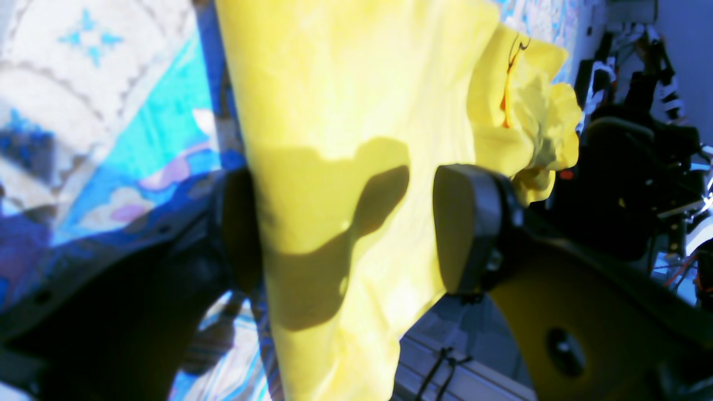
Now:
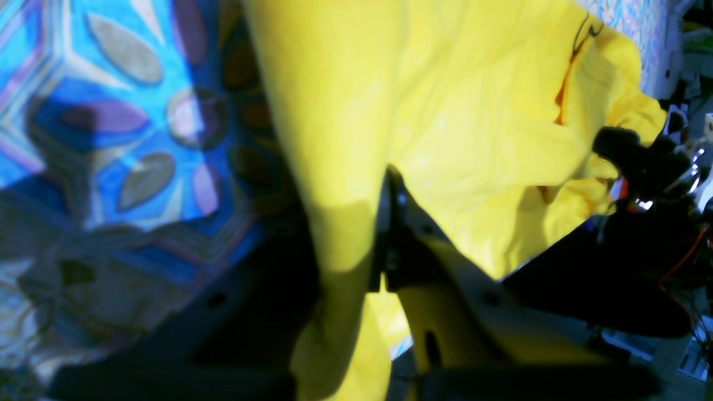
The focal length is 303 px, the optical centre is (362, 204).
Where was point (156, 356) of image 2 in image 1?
on the gripper
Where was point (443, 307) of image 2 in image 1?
on the gripper
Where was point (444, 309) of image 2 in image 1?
on the gripper
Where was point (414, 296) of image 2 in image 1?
on the gripper
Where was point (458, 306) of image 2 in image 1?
on the gripper
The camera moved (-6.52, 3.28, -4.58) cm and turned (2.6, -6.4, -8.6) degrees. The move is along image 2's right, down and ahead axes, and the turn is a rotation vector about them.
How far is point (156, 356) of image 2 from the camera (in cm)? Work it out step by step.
Same point in image 1: it moves with the camera, so can't triangulate
Depth by eye ~ 4.8 cm
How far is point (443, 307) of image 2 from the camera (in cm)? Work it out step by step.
Same point in image 1: it moves with the camera, so can't triangulate
Depth by eye ~ 7.2 cm
